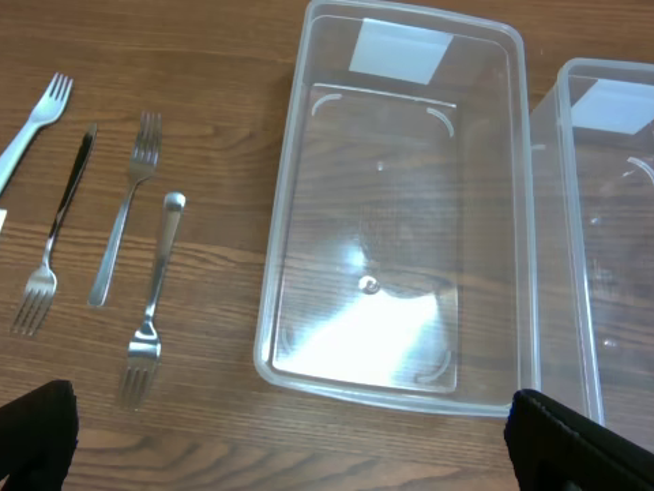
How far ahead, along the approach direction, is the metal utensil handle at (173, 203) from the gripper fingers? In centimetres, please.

I'd say 30.9 cm.

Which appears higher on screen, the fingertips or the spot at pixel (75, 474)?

In the shot, the fingertips appear higher than the spot at pixel (75, 474).

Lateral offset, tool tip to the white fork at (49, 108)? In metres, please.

0.235 m to the left, approximately.

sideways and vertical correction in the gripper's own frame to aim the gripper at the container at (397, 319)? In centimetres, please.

In the end effector's frame, pointing the fingers straight at the container at (397, 319) calls for a shift of 8.9 cm to the right and 15.5 cm down.

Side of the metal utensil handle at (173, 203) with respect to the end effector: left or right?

I'm going with left.

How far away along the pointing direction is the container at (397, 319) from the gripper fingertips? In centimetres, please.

Roughly 24.9 cm ahead of the tips.

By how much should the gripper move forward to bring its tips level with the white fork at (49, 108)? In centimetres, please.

Approx. 36.6 cm.

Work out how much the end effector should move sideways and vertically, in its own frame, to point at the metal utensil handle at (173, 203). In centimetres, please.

It's 11.0 cm to the left and 7.0 cm down.

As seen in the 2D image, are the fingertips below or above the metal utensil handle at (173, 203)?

The fingertips appear below the metal utensil handle at (173, 203) in the 2D image.

